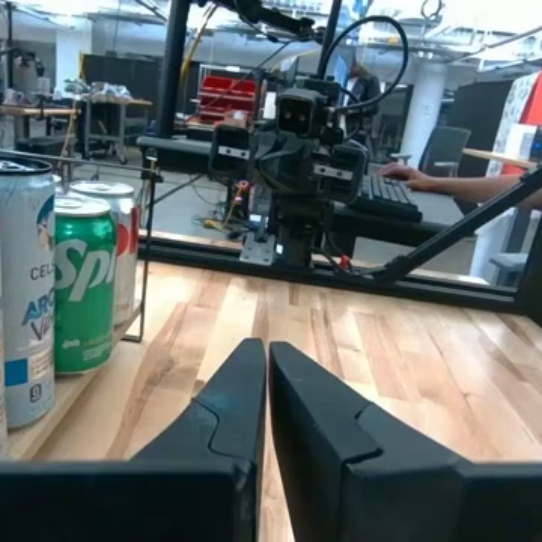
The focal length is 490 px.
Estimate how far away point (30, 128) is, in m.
4.348
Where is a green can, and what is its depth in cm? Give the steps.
Location: (83, 216)
Edges: (85, 199), (85, 371)
Size in the image = 371 - 199 = 172 px
Real size ≈ 12.6 cm
Depth = focal length · real size / size in the image = 490 · 12.6 / 172 = 35.9 cm
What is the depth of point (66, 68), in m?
4.579
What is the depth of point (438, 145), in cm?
408.2
